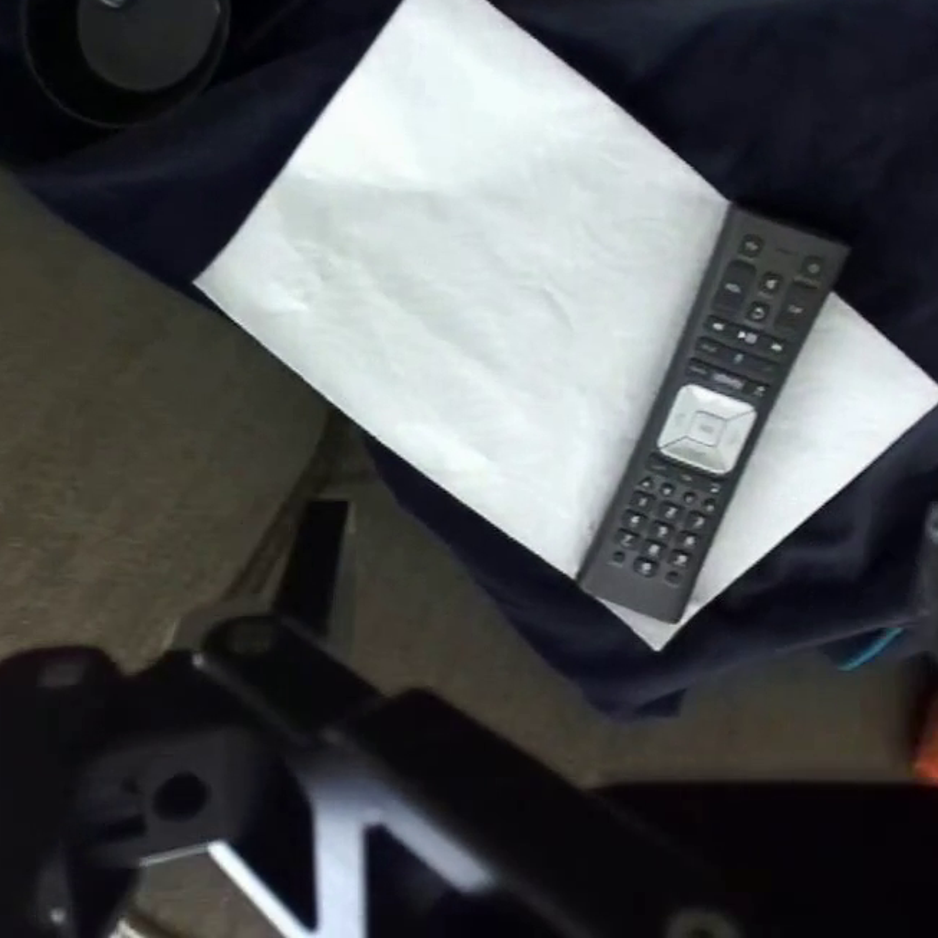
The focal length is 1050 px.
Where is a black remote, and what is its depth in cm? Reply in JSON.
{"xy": [774, 265], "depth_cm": 43.5}
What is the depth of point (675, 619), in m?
0.481
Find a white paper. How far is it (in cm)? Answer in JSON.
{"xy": [461, 265], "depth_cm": 46.0}
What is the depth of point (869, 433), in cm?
45.0
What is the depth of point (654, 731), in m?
0.589
